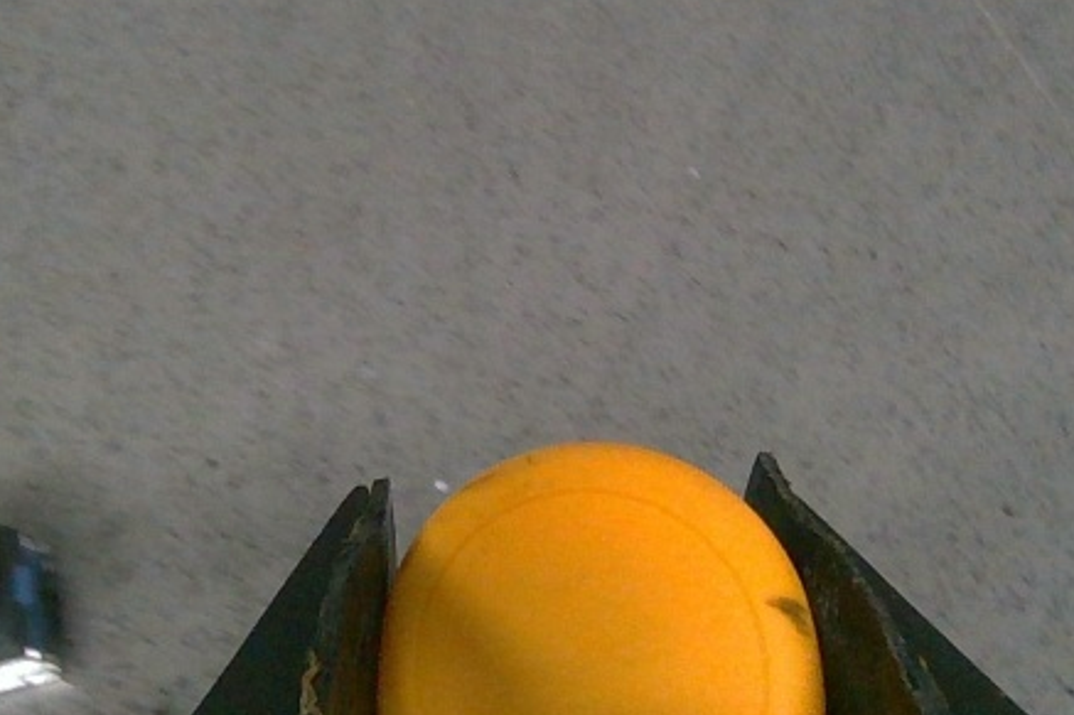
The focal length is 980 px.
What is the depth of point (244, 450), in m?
0.272
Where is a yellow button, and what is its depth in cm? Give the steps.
Pixel: (603, 699)
Edge pixels: (382, 657), (817, 657)
Apparent size = 817 - 382 = 435 px
Physical size: about 3.5 cm
Depth = focal length * physical size / apparent size = 980 * 3.5 / 435 = 7.9 cm
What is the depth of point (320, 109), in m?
0.349
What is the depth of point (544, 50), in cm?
38.0
